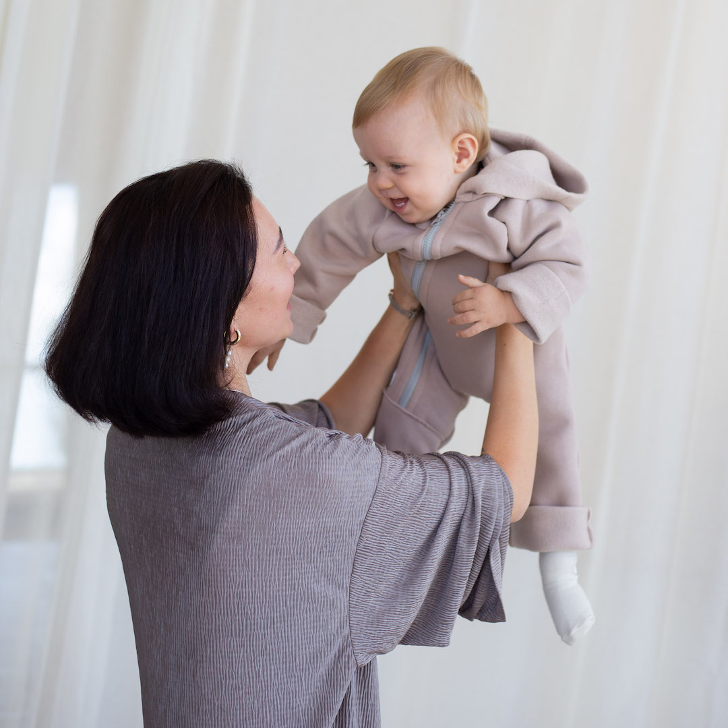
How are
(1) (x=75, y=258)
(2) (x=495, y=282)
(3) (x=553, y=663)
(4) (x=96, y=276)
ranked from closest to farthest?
(4) (x=96, y=276) < (2) (x=495, y=282) < (1) (x=75, y=258) < (3) (x=553, y=663)

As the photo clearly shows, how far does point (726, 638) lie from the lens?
203cm

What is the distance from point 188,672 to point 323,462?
320mm

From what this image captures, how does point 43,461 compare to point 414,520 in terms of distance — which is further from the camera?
point 43,461

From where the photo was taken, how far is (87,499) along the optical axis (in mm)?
1911

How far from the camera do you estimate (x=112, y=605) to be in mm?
2008

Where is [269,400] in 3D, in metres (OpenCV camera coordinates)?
(-0.25, 0.10, 2.04)

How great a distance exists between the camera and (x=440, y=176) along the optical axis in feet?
4.02

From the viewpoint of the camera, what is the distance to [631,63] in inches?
79.2

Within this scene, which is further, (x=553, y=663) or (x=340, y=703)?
(x=553, y=663)

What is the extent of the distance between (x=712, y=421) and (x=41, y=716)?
73.7 inches

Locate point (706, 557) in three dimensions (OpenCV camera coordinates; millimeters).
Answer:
(900, 509, 2027)

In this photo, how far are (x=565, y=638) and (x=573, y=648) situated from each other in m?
1.04

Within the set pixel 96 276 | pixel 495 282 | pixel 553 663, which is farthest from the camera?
pixel 553 663

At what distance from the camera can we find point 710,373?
79.7 inches

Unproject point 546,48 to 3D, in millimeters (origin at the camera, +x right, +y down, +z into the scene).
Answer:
(478, -826, 2023)

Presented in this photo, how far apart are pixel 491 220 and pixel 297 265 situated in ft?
0.96

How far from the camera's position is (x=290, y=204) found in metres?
1.96

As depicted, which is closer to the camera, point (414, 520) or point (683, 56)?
point (414, 520)

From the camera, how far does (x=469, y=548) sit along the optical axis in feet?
3.21

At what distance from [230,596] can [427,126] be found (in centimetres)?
75

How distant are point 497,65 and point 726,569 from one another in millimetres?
1442

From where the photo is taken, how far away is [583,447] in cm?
213
